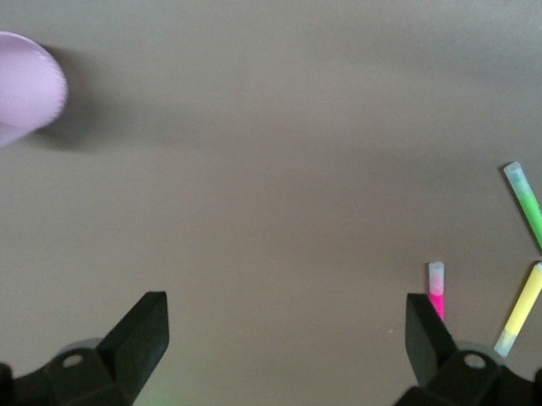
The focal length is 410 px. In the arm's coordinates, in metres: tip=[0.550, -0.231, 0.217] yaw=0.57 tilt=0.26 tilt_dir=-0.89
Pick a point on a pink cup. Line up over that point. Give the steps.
Pink cup: at (20, 81)
Going straight down, the gripper lands at: (292, 151)
Gap right in the image ≈ -0.195 m
Gap up in the image ≈ 0.076 m
Image right, in the arm's axes = (cos(yaw), sin(yaw)) = (cos(0.57), sin(0.57)) = (0.842, 0.540)
Image up, in the arm's axes = (-sin(yaw), cos(yaw)) = (-0.540, 0.842)
Move = gap right × image right + gap up × image up = -0.195 × (0.842, 0.540) + 0.076 × (-0.540, 0.842) = (-0.205, -0.041) m
New position = tip + move = (0.550, -0.231) + (-0.205, -0.041) = (0.345, -0.272) m
Length of the move = √((-0.205)² + (-0.041)²) = 0.209 m
Lined up already (within 0.02 m)? 0.209 ≥ 0.02, so no
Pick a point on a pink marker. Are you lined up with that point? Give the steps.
Pink marker: at (438, 265)
Going straight down, the gripper lands at: (292, 151)
Gap right in the image ≈ 0.150 m
Gap up in the image ≈ -0.135 m
Image right, in the arm's axes = (cos(yaw), sin(yaw)) = (cos(0.57), sin(0.57)) = (0.842, 0.540)
Image up, in the arm's axes = (-sin(yaw), cos(yaw)) = (-0.540, 0.842)
Move = gap right × image right + gap up × image up = 0.150 × (0.842, 0.540) + (-0.135) × (-0.540, 0.842) = (0.199, -0.033) m
New position = tip + move = (0.550, -0.231) + (0.199, -0.033) = (0.749, -0.264) m
Length of the move = √(0.199² + (-0.033)²) = 0.202 m
Lined up (within 0.02 m)? 0.202 ≥ 0.02, so no
